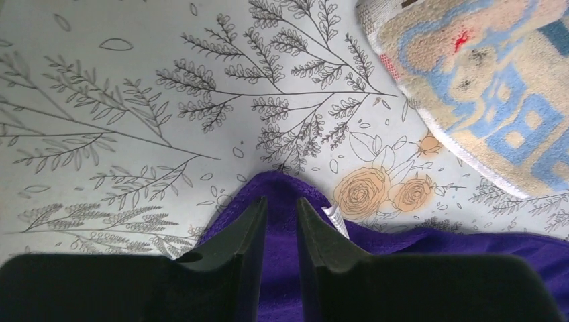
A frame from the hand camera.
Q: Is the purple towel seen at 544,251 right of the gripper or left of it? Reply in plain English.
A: Relative to my fingers, the purple towel seen at 544,251 is on my right.
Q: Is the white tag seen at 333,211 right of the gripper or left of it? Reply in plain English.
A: Relative to my fingers, the white tag seen at 333,211 is on my right.
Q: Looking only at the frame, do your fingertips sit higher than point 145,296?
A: Yes.
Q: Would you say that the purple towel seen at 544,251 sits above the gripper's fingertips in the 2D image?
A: No.
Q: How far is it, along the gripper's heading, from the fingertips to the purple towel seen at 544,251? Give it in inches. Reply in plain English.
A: Ignoring sideways offset, the purple towel seen at 544,251 is ahead of the fingertips along the gripper's axis by 1.2 in.
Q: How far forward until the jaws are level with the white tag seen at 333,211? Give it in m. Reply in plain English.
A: To be level with the white tag seen at 333,211, the gripper must still advance 0.010 m.
